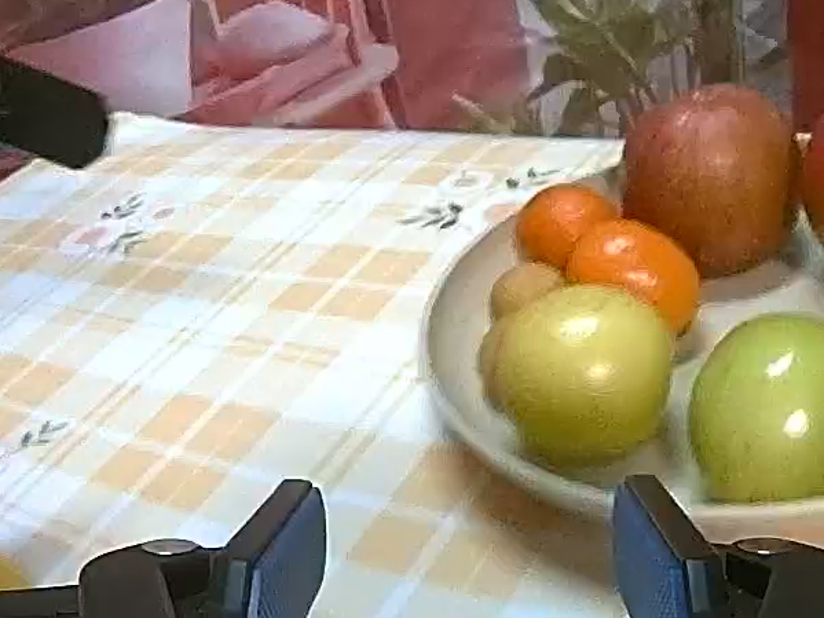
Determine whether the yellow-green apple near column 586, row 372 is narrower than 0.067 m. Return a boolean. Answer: True
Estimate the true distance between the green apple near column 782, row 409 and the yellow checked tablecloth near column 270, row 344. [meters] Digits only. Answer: 0.205
